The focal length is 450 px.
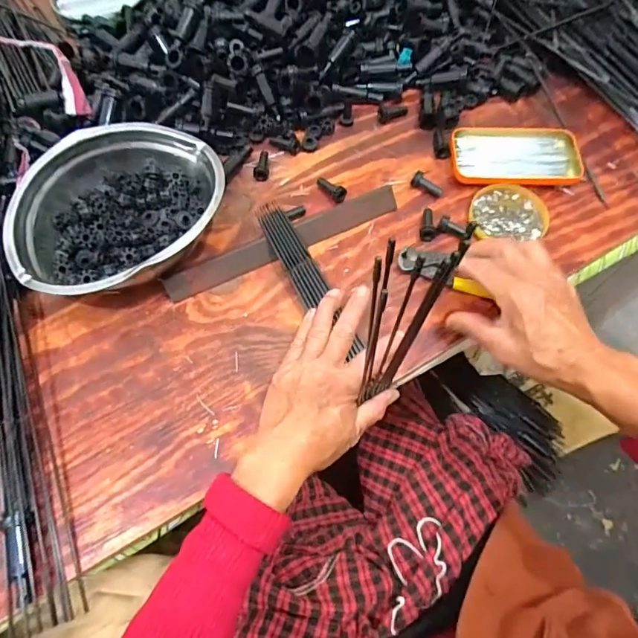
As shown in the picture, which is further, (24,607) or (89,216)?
(89,216)

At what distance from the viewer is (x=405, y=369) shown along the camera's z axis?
1.432ft

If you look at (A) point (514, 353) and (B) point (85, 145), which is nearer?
(A) point (514, 353)

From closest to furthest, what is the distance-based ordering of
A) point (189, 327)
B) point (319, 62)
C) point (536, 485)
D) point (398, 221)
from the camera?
point (189, 327)
point (398, 221)
point (319, 62)
point (536, 485)

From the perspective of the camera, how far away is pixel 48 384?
42.9 centimetres

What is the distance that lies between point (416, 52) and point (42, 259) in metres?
0.512

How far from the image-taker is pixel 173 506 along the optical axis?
37.9 centimetres

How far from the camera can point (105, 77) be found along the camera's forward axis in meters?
0.545

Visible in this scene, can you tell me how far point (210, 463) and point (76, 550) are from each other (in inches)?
4.90

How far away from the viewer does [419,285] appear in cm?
46.4

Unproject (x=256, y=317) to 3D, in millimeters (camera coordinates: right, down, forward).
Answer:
(-64, -2, 457)

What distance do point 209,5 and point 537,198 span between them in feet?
1.506

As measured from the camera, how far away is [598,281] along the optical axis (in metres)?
1.064

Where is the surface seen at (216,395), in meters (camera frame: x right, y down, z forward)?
(-0.097, 0.072, 0.422)

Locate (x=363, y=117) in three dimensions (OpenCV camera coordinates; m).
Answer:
(0.057, -0.259, 0.575)

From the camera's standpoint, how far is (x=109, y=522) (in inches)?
14.90

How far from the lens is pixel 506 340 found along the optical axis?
1.246ft

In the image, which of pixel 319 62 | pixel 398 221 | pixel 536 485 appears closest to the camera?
pixel 398 221

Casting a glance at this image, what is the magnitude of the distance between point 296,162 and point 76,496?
41.6 cm

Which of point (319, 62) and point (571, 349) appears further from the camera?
point (319, 62)

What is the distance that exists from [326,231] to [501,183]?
0.702 ft

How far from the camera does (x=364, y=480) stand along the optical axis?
0.588 meters

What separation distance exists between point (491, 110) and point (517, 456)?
19.48 inches
